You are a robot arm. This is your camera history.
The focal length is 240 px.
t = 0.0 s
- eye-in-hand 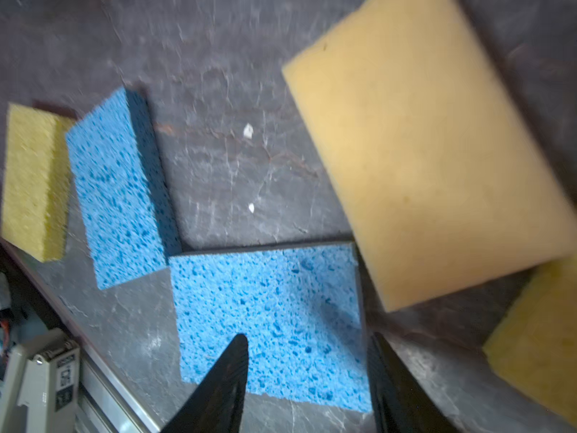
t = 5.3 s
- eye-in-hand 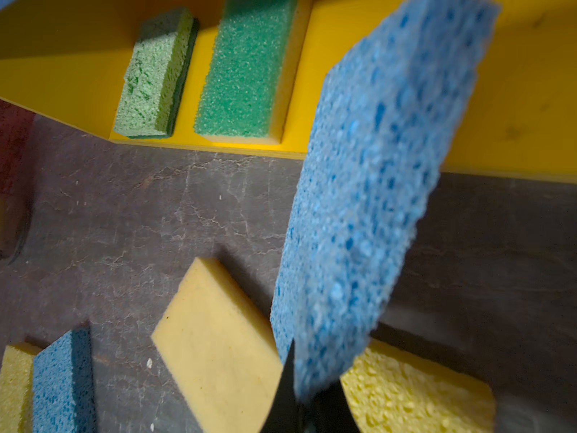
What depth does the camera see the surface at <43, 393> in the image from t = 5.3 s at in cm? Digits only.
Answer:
26.7
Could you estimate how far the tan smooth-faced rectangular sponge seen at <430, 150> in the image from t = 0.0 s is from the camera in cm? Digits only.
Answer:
8.9
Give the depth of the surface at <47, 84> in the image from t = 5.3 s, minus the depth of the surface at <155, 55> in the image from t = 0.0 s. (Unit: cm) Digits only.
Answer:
6.7
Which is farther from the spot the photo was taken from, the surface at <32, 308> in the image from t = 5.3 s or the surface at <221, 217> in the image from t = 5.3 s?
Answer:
surface at <32, 308> in the image from t = 5.3 s
